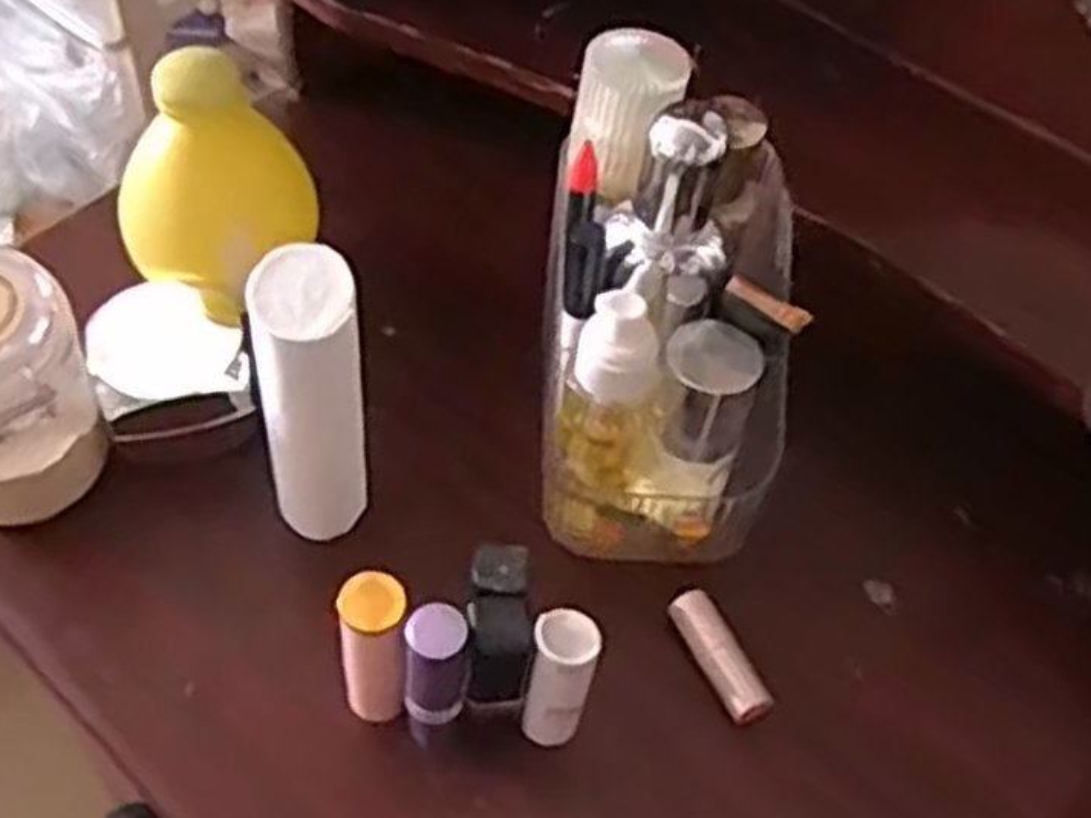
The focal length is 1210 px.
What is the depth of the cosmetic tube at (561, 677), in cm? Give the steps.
Opposite edges: (570, 608), (552, 747)
Actual size ~ 5.1 cm
Size in the image = sqrt((570 - 552)**2 + (747 - 608)**2) = 140 px
Distance from the camera = focal length * actual size / size in the image = 1210 * 5.1 / 140 = 44.1 cm
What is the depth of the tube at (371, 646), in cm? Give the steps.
Opposite edges: (371, 569), (371, 722)
Actual size ~ 5.6 cm
Size in the image = 722 - 569 = 153 px
Distance from the camera = focal length * actual size / size in the image = 1210 * 5.6 / 153 = 44.3 cm
